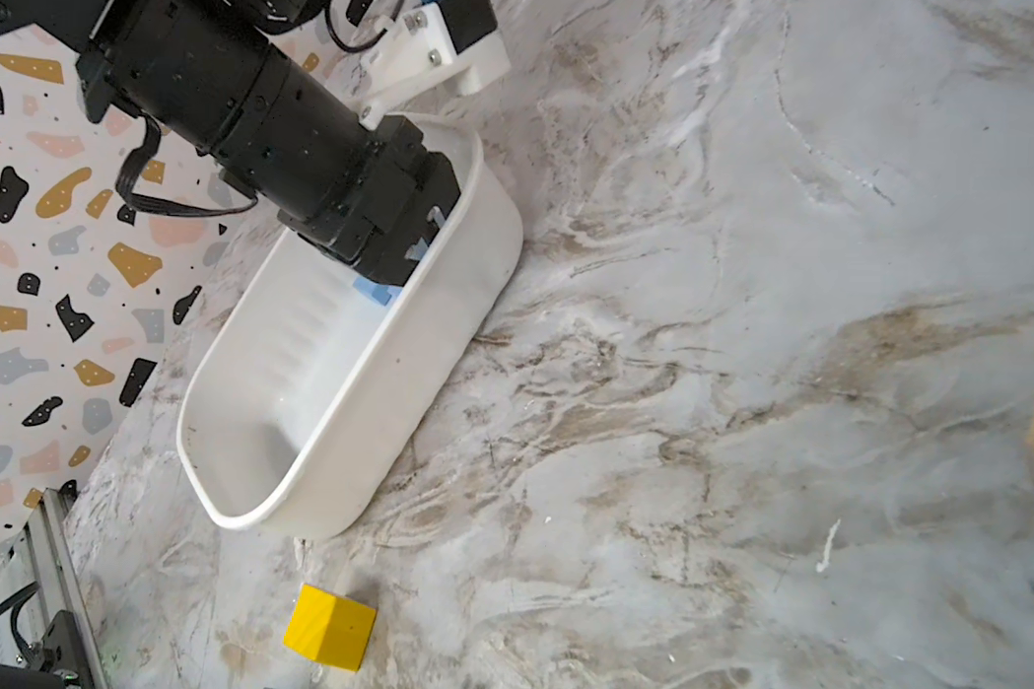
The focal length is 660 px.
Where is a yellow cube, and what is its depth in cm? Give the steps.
Location: (331, 625)
Edges: (292, 616), (366, 643)
Size in pixels = √((366 − 292)² + (643 − 616)²) = 79 px
Actual size ≈ 4.0 cm
Distance from the camera = focal length × actual size / size in pixels = 660 × 4.0 / 79 = 33.4 cm
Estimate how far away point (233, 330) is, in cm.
45.3
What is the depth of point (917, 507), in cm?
21.1
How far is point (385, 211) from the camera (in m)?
0.308
